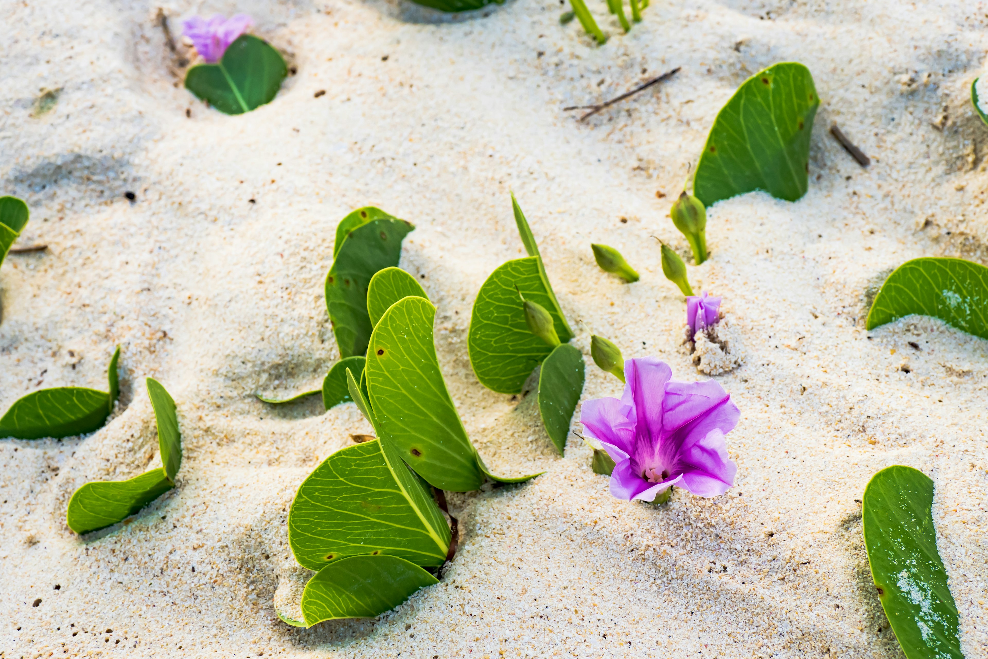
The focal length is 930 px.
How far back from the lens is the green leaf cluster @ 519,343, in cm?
Roughly 33.0 cm.

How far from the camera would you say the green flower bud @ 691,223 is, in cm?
Roughly 34.7 cm.

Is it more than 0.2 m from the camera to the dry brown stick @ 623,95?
Yes.

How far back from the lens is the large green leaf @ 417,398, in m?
Roughly 0.290 m.

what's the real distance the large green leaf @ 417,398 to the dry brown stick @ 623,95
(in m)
Roughly 0.202 m.

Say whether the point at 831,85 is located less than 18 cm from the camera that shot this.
No.

